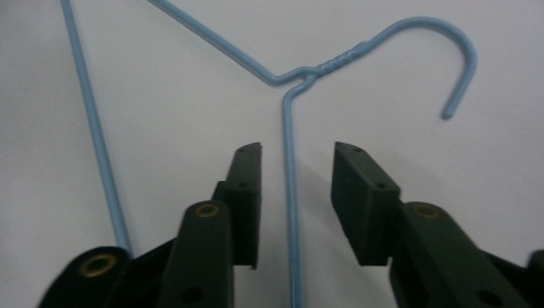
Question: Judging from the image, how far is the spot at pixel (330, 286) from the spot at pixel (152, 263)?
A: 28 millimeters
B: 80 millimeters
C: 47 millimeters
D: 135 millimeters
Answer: B: 80 millimeters

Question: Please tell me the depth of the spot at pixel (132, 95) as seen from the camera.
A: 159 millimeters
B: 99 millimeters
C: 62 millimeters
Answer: A: 159 millimeters

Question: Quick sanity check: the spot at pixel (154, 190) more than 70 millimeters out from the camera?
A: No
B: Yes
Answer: B: Yes

